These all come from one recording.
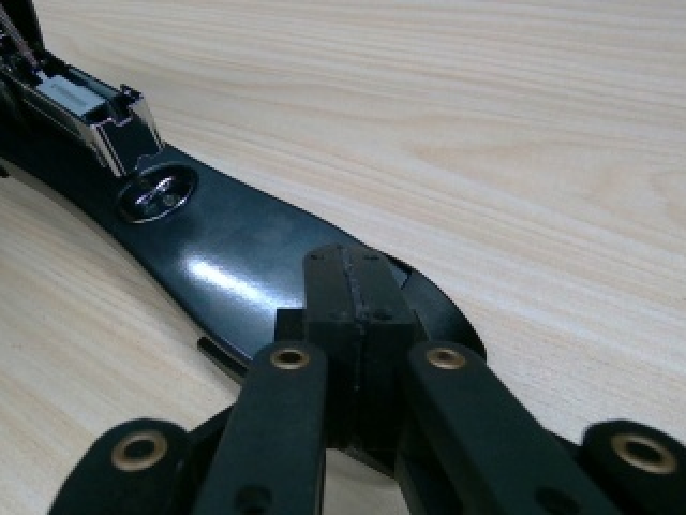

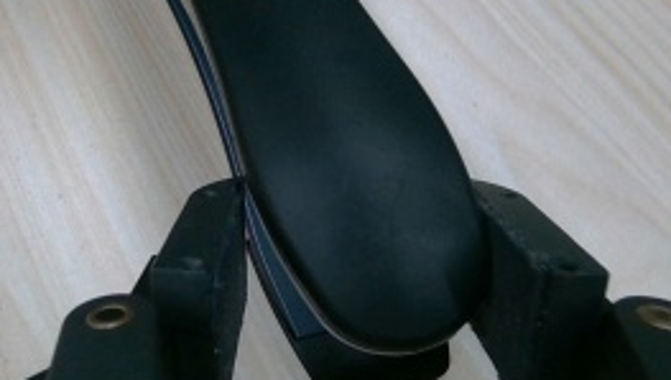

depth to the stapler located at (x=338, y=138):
9.3 centimetres.
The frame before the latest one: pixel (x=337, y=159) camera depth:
17.5 centimetres.
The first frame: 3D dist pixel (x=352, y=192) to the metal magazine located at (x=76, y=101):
9.1 centimetres.
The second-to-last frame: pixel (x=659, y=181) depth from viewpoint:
15.8 centimetres.
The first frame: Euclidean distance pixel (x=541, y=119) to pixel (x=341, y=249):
12.1 centimetres.
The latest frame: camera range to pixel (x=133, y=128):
20.1 centimetres.
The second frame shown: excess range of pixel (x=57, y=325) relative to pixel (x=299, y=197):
8.7 centimetres.
